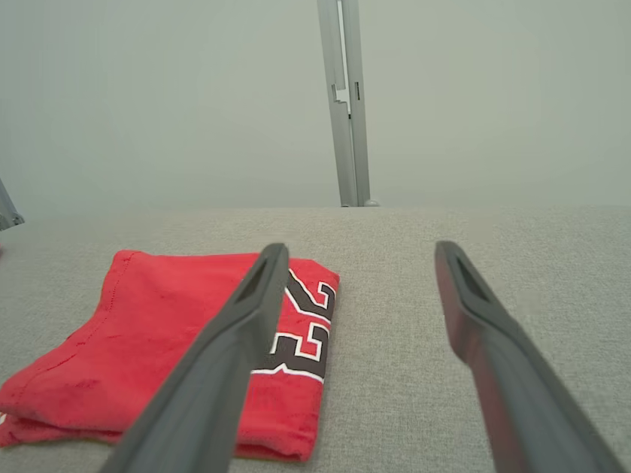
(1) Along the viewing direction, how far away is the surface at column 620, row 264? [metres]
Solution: 0.330 m.
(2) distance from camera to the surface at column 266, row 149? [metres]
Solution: 0.849 m.
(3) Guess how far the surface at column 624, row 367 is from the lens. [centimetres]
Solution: 23.5 cm.
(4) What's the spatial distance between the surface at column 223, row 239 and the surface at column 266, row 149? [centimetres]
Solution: 42.9 cm.
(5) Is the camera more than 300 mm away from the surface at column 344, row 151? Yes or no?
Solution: Yes.
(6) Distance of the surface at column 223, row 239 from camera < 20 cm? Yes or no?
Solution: No.
